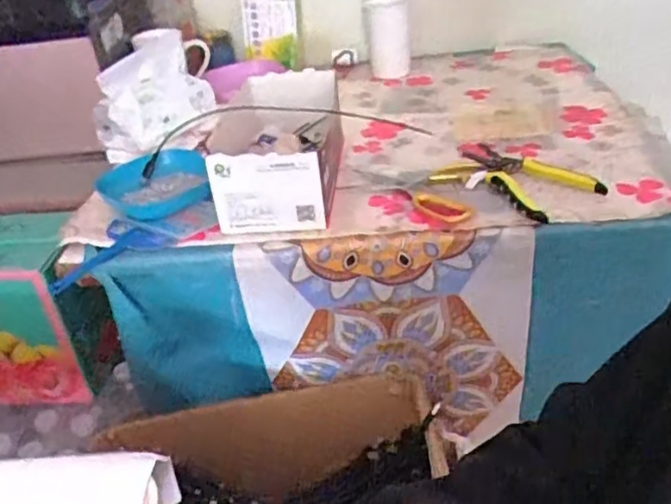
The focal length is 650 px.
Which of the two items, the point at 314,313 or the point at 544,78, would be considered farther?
the point at 544,78

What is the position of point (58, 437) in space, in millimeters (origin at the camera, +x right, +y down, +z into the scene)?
(-401, 269, 938)

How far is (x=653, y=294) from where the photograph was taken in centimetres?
72.2

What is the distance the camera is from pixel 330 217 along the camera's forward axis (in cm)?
72.0

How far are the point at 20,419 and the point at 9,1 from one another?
611 mm

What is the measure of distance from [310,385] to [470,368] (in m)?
0.200

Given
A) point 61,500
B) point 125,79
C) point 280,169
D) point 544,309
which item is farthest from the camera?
point 125,79

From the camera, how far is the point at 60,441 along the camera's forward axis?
3.070 ft

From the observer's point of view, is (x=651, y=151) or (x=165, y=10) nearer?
(x=651, y=151)

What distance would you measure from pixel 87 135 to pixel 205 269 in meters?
0.327

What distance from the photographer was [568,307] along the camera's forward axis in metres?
0.742

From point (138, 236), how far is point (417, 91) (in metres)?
0.521

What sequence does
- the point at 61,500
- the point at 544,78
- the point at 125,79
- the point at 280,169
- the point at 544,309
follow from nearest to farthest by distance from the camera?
1. the point at 61,500
2. the point at 280,169
3. the point at 544,309
4. the point at 125,79
5. the point at 544,78

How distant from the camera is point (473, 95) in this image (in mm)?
999

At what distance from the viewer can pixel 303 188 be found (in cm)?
69.2

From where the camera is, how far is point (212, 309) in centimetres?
74.9

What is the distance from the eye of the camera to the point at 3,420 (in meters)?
0.948

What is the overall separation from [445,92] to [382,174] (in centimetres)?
27.7

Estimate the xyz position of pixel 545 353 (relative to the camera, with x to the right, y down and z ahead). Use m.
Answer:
(0.254, 0.123, 0.785)

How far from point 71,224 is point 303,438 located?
1.269ft

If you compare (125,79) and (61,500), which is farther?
(125,79)

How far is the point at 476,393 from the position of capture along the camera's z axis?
32.36 inches

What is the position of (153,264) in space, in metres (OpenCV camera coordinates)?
(-0.197, 0.014, 0.705)
